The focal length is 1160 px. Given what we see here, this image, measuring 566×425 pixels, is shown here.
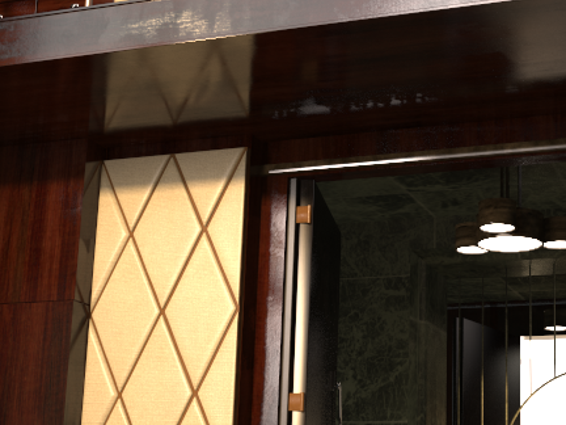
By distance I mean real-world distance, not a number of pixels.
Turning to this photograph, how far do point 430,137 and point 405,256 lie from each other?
1574mm

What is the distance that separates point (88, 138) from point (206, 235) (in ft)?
1.99

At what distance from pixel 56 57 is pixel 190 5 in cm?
46

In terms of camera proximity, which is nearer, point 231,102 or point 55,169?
point 231,102

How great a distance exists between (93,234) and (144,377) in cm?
59

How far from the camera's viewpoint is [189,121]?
4163mm

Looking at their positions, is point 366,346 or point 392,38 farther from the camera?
point 366,346

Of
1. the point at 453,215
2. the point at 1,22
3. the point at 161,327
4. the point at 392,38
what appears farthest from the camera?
the point at 453,215

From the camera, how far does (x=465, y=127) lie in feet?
13.2

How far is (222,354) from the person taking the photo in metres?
4.03

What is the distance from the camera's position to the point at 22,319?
4.28 metres

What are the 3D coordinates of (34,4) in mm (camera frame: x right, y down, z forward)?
(-994, -833, 4861)

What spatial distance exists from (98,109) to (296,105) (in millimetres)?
690

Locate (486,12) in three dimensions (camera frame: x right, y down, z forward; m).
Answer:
(0.56, -0.55, 3.20)

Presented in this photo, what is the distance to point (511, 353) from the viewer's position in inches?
219

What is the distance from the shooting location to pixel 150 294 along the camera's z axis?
13.8ft

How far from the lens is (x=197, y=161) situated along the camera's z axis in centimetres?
427

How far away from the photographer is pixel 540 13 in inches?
125

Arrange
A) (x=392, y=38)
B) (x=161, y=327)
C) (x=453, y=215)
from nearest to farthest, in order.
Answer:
(x=392, y=38) → (x=161, y=327) → (x=453, y=215)

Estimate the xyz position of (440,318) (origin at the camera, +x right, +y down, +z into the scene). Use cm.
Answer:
(79, 53, 575)

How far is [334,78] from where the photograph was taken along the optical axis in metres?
3.71

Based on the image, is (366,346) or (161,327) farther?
(366,346)

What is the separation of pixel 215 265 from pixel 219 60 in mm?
823
